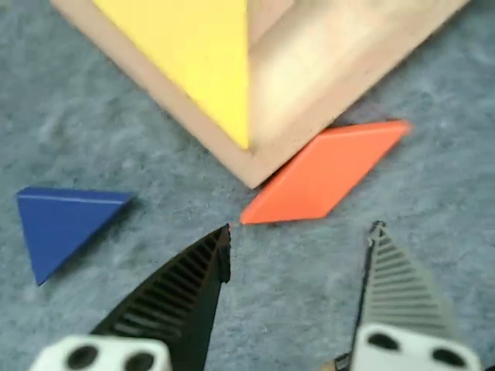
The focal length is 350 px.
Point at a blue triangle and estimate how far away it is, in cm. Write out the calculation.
Pixel: (62, 223)
Opposite edges: (36, 187), (86, 241)
Apparent size = √((86 − 36)² + (241 − 187)²) = 74 px
Physical size ≈ 3.1 cm
Depth = focal length × physical size ÷ apparent size = 350 × 3.1 ÷ 74 = 14.7 cm
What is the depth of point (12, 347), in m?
0.187
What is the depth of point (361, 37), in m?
0.123
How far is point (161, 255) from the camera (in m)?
0.161
